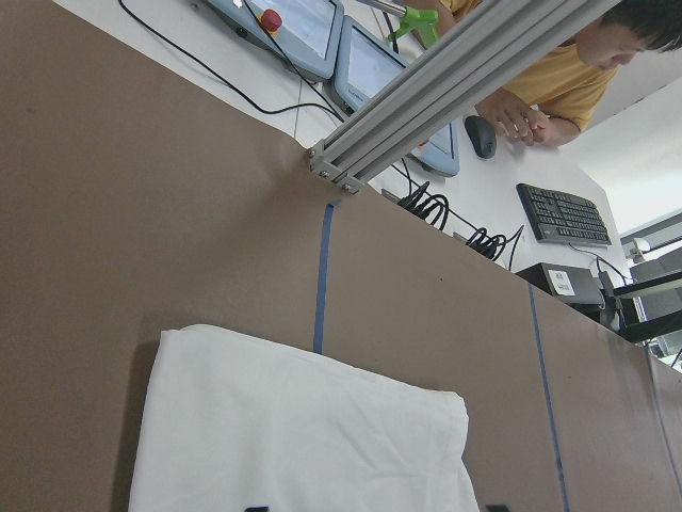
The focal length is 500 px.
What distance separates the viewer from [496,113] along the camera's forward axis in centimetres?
115.0

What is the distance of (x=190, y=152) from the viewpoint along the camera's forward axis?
17.53 inches

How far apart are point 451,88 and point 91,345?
0.354m

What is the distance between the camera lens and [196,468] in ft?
1.116

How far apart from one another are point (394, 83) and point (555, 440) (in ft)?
1.656

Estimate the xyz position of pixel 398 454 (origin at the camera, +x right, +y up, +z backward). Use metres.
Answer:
(0.053, -0.183, -0.464)

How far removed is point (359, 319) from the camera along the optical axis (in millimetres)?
503

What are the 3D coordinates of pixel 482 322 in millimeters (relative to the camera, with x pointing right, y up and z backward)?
(184, -83, -648)

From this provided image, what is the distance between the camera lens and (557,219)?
1210mm

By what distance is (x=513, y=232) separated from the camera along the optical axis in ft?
3.464

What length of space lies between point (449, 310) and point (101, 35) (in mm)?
466

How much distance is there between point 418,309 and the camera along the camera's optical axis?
1.875ft

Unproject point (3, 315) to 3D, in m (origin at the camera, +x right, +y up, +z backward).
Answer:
(-0.207, -0.035, -0.303)

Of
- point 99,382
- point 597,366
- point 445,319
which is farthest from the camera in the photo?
point 597,366

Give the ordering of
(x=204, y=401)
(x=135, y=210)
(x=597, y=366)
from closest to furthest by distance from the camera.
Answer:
1. (x=204, y=401)
2. (x=135, y=210)
3. (x=597, y=366)

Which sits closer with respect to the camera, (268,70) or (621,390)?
(268,70)

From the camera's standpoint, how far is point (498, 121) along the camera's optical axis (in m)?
1.158

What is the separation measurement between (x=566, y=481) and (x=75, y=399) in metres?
0.592

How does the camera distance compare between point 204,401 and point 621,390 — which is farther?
point 621,390

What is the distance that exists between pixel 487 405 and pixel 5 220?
513mm

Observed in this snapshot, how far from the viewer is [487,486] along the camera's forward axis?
0.530 m

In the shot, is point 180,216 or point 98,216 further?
point 180,216

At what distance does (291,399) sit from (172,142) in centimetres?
24.5
